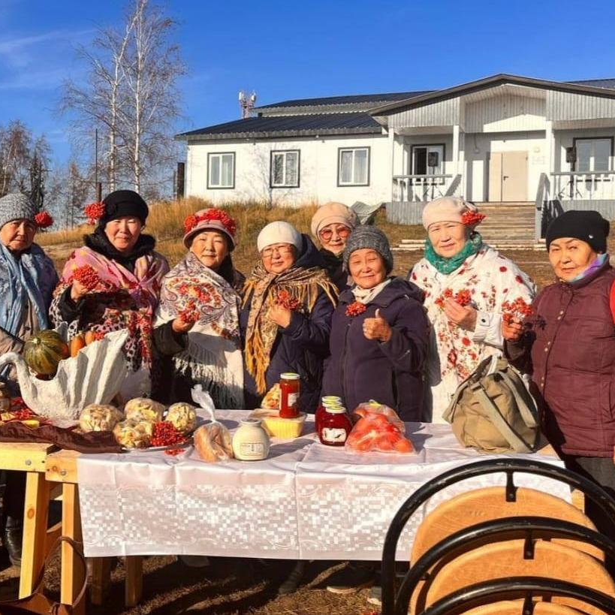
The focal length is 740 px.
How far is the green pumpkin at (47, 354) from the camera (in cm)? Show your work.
Endpoints: (25, 342), (56, 373)
True size ≈ 19.2 cm
Size in the image = √((56 − 25)² + (373 − 342)²) = 44 px
Distance = focal length × true size ÷ size in the image = 740 × 19.2 ÷ 44 = 322.9 cm
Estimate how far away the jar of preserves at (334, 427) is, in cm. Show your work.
Endpoints: (340, 404), (340, 446)
True size ≈ 16.8 cm
Size in the image = 446 − 404 = 42 px
Distance = focal length × true size ÷ size in the image = 740 × 16.8 ÷ 42 = 296.0 cm
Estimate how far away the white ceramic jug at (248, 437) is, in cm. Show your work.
Endpoints: (251, 419), (251, 461)
True size ≈ 15.8 cm
Size in the image = 461 − 419 = 42 px
Distance = focal length × true size ÷ size in the image = 740 × 15.8 ÷ 42 = 278.4 cm
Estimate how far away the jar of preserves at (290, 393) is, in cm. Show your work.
Endpoints: (289, 372), (289, 418)
True size ≈ 19.6 cm
Size in the image = 418 − 372 = 46 px
Distance = focal length × true size ÷ size in the image = 740 × 19.6 ÷ 46 = 315.3 cm
